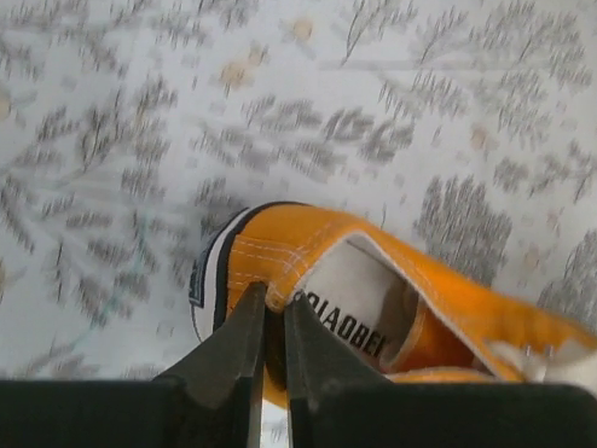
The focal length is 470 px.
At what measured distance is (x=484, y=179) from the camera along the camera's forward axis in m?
0.249

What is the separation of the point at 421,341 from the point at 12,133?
0.618ft

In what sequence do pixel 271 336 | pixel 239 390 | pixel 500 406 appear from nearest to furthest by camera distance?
pixel 500 406, pixel 239 390, pixel 271 336

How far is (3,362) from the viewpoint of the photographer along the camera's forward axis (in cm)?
17.4

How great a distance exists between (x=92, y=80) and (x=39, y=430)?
0.188m

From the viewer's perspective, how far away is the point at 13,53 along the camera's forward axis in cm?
18.3

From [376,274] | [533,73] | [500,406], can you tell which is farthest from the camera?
[533,73]

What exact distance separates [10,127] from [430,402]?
0.649 feet

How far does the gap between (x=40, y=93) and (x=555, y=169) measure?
10.22 inches

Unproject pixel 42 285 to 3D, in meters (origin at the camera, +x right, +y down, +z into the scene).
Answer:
(-0.100, 0.024, 0.180)

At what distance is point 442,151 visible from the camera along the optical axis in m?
0.242

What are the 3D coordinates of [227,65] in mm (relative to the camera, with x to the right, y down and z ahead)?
(-31, -70, 210)

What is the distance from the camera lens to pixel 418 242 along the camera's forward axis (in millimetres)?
234

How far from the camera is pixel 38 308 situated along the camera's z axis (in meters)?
0.179

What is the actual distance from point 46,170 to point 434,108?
7.20 inches

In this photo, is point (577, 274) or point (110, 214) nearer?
point (110, 214)

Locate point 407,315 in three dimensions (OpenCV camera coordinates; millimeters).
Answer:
(49, 42, 213)

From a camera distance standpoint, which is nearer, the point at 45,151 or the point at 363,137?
the point at 45,151

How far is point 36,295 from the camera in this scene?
179mm

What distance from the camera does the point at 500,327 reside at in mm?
219

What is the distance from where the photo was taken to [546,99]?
26.6 cm

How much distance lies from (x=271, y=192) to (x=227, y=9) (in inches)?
3.33

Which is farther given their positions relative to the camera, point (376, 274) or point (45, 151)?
point (376, 274)
